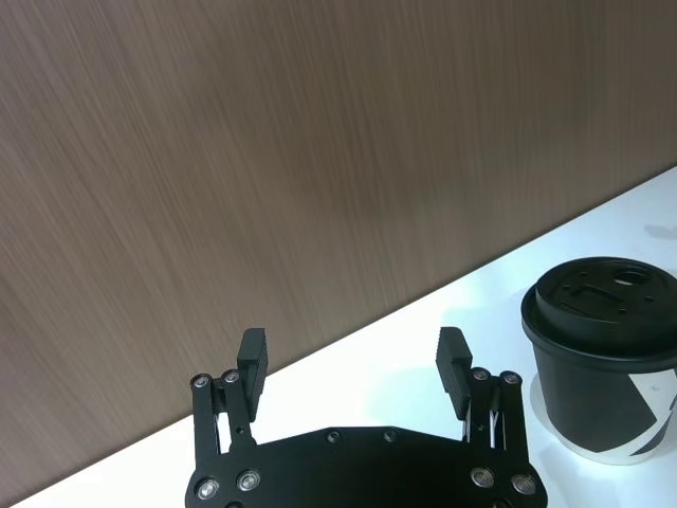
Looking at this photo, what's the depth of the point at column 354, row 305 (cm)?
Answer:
43.7
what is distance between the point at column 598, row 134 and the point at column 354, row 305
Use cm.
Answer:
38.0
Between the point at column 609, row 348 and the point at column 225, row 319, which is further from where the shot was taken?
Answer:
point at column 225, row 319
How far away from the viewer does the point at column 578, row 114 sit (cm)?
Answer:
49.4
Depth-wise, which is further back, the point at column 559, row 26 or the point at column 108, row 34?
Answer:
point at column 559, row 26
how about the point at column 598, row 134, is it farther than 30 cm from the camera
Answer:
Yes
